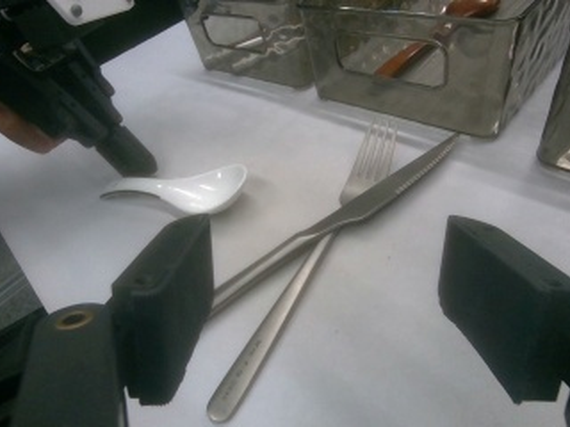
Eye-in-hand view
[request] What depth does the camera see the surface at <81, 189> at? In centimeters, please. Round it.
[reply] Around 32 cm
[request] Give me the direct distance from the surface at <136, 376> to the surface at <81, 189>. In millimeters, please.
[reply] Around 288 mm
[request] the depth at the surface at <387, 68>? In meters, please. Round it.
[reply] Around 0.26 m
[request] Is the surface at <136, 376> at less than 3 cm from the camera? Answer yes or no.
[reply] No
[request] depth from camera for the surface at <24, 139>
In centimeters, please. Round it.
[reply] Around 25 cm
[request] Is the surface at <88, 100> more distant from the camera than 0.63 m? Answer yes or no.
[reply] No
